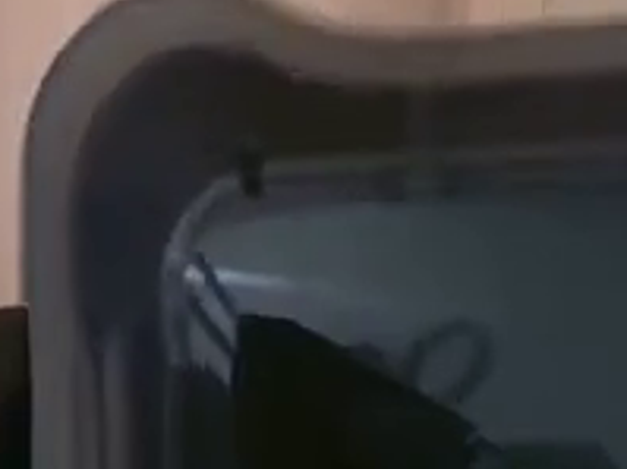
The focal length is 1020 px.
<question>38 centimetres — is the surface at (4, 133) closer than that to the camera? Write 1 for yes and 0 for no.</question>
<answer>1</answer>
<question>Check whether the distance from the camera to the surface at (600, 432) is below 51 centimetres. Write 1 for yes and 0 for no.</question>
<answer>1</answer>
<question>Guess how far the surface at (269, 360) is from the lens. Measure in cm.</question>
<answer>9.6 centimetres.</answer>
<question>How far does the surface at (600, 432) sit from the surface at (530, 294) in cm?</question>
<answer>2.8 centimetres.</answer>
<question>Judge whether the surface at (436, 14) lies more than 50 centimetres away from the camera. Write 1 for yes and 0 for no.</question>
<answer>0</answer>
<question>Next, the distance between the surface at (4, 133) and the surface at (269, 360). Measure in cm.</question>
<answer>15.1 centimetres.</answer>
<question>Pick the nearer of the surface at (307, 350) and the surface at (530, 294).</question>
<answer>The surface at (307, 350).</answer>
